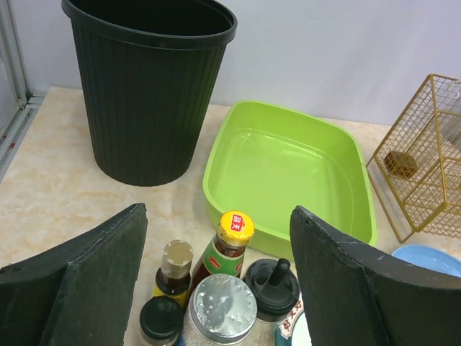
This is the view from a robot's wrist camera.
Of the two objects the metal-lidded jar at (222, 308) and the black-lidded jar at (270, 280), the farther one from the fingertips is the black-lidded jar.
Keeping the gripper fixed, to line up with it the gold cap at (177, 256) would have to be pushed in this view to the right.
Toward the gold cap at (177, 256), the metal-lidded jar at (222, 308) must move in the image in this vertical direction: up.
